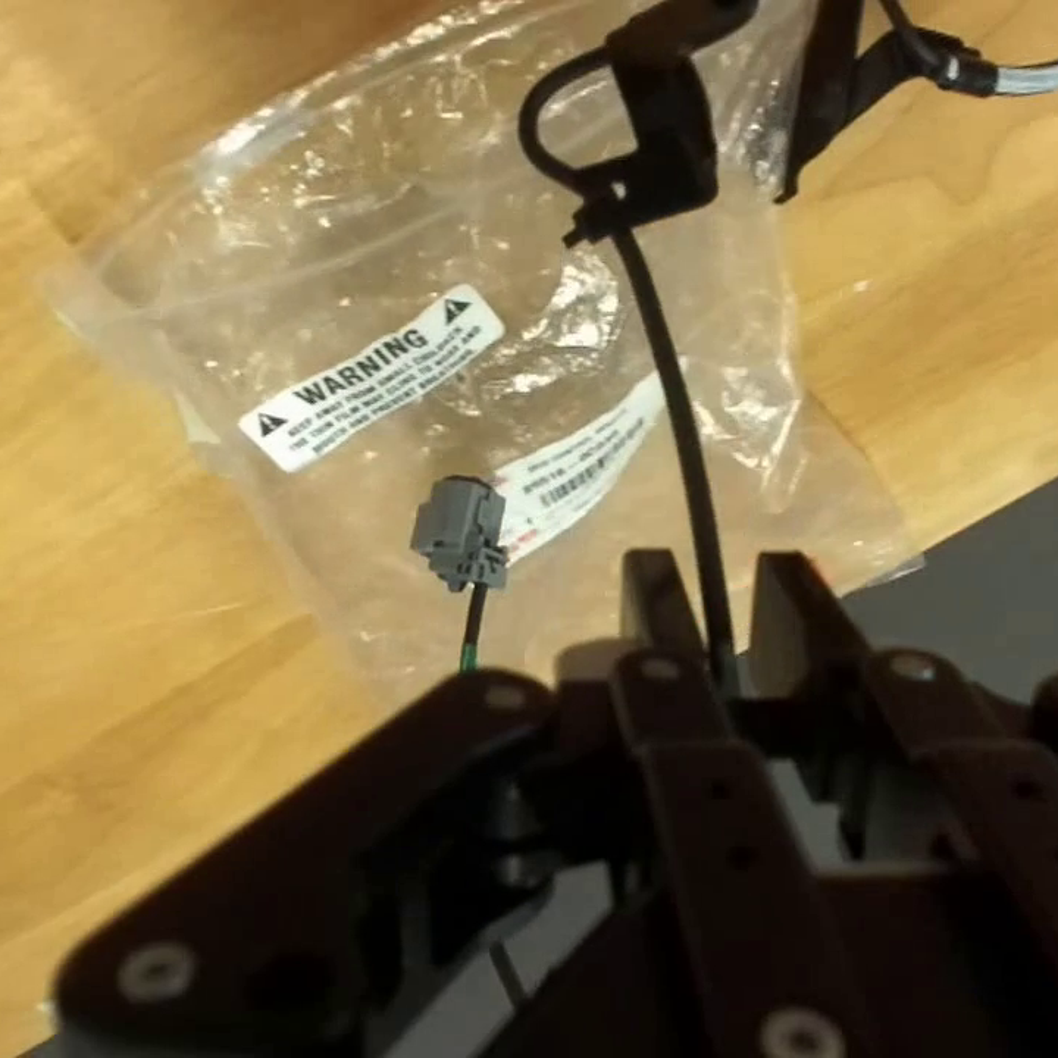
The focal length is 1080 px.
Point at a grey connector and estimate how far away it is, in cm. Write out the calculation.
Pixel: (460, 516)
Endpoints: (456, 476), (459, 591)
Apparent span = √((459 − 456)² + (591 − 476)²) = 115 px
True span ≈ 4.3 cm
Depth = focal length × true span ÷ apparent span = 1080 × 4.3 ÷ 115 = 40.4 cm
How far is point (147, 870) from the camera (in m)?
0.482
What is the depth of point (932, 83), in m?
0.359
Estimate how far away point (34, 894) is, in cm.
47.4
